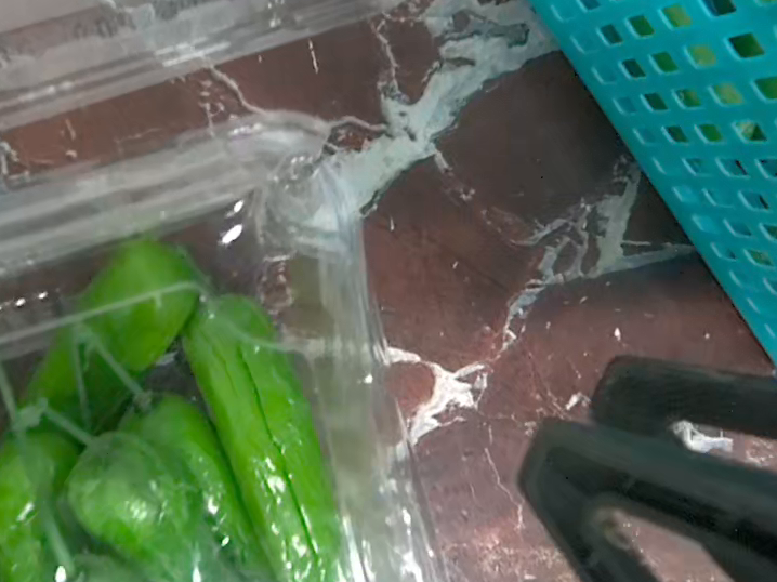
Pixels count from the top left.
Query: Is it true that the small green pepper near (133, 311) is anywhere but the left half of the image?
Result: no
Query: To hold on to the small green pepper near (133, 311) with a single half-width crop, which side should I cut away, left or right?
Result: right
